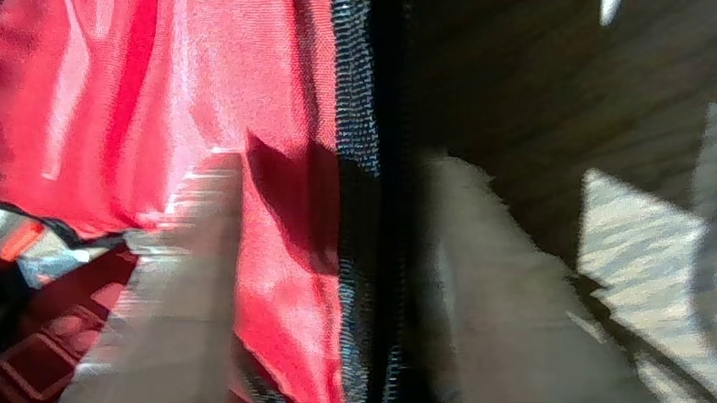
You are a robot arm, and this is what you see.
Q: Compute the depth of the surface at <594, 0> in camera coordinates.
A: Its depth is about 136 millimetres.
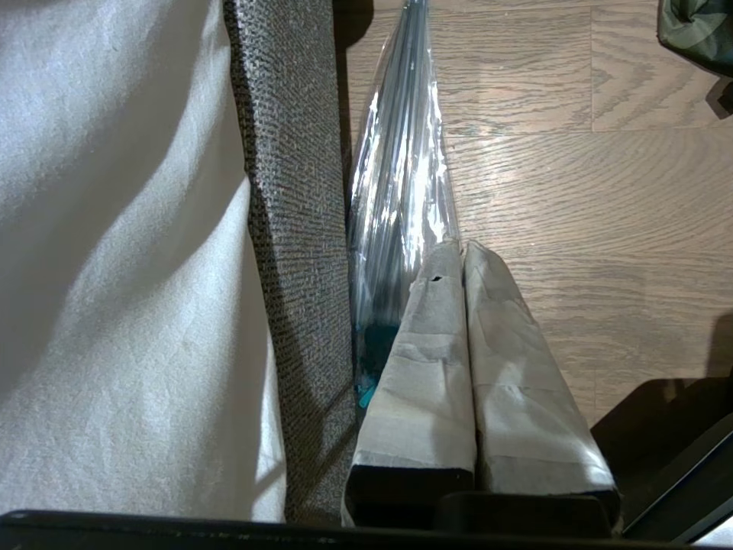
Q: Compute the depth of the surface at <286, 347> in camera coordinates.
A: Its depth is about 270 millimetres.
